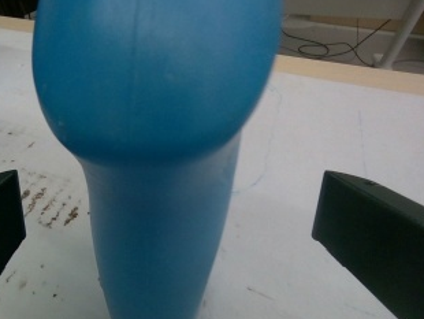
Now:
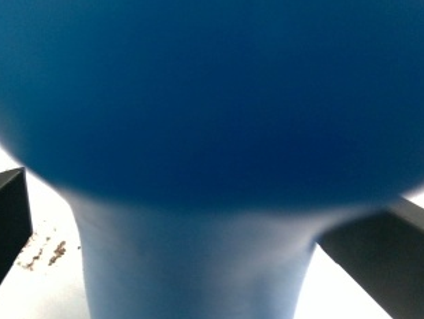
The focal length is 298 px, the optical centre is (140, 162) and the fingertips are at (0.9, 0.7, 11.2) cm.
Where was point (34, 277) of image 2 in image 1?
[53, 234]
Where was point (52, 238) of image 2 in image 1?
[67, 204]
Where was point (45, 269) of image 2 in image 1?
[61, 227]
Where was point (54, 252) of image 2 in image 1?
[68, 215]
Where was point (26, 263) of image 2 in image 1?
[46, 222]
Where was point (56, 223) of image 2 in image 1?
[71, 193]
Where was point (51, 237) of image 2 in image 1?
[66, 203]
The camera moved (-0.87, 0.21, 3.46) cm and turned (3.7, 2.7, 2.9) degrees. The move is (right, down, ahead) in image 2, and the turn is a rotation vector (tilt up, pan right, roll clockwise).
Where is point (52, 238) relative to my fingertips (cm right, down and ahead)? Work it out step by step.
Same point in image 1: (67, 204)
Lens distortion: small
With the camera's turn undone = (67, 204) rotated by (-3.7, -2.7, -2.9) degrees = (54, 229)
Disparity in y = 229 - 238 = -9 px, too small to triangulate
Depth ≈ 18.0 cm
Right of the camera = (x - centre x) · depth / focal length = (52 - 140) · 18.0 / 298 = -5.3 cm
Down from the camera = (y - centre y) · depth / focal length = (238 - 162) · 18.0 / 298 = 4.6 cm
Offset = (right, down, depth) - fingertips = (-5.3, 4.6, 18.0) - (0.9, 0.7, 11.2) = (-6.2, 3.9, 6.8) cm
Between the fingers? no
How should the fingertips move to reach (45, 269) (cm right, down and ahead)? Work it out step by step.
Same point in image 1: (61, 227)
Lens distortion: small
With the camera's turn undone = (61, 227) rotated by (-3.7, -2.7, -2.9) degrees = (48, 253)
Disparity in y = 253 - 269 = -16 px
Pixels from centre = 253 - 162 = 91 px
Depth = (focal length · move down - pixels from centre · move ahead) / disparity = (298 · 0.21 - 91 · 3.46) / (-16) = (62.58 - 314.86) / (-16) = -252.28 / (-16) = 15.8 cm
Right of the camera = (x - centre x) · depth / focal length = (45 - 140) · 15.8 / 298 = -5.0 cm
Down from the camera = (y - centre y) · depth / focal length = (269 - 162) · 15.8 / 298 = 5.7 cm
Offset = (right, down, depth) - fingertips = (-5.0, 5.7, 15.8) - (0.9, 0.7, 11.2) = (-5.9, 5.0, 4.6) cm
Between the fingers? no
